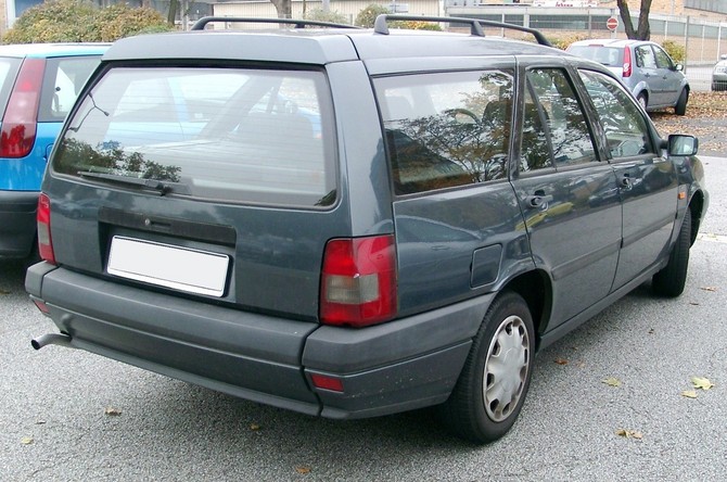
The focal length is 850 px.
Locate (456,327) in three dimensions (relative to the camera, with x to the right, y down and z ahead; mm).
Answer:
(353, 329, 3236)

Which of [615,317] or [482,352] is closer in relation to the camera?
[482,352]

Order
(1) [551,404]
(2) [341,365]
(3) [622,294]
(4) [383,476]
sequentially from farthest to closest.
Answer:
1. (3) [622,294]
2. (1) [551,404]
3. (4) [383,476]
4. (2) [341,365]

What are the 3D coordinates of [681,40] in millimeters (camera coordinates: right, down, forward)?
(19409, -12201, 51781)

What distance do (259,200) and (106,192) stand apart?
2.55 feet

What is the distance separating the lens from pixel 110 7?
2234 centimetres

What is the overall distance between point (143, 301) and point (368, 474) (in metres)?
1.13

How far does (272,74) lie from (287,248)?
26.1 inches

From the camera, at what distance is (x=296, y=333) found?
2.96m

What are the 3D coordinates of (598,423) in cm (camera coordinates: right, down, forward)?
(107, 84, 389)

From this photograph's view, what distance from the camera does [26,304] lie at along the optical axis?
566 cm

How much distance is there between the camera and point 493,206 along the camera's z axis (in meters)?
3.46

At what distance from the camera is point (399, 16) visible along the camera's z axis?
12.1ft

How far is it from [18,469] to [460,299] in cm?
191

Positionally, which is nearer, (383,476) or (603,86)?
(383,476)

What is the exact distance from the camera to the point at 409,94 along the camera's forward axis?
10.6ft

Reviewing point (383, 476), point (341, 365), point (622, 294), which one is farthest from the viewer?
point (622, 294)

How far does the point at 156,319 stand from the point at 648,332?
10.5 feet

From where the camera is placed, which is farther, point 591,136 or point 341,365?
point 591,136

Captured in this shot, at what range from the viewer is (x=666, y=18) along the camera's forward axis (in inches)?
1998

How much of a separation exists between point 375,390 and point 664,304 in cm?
338

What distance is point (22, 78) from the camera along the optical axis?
222 inches

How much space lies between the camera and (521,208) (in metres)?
3.62
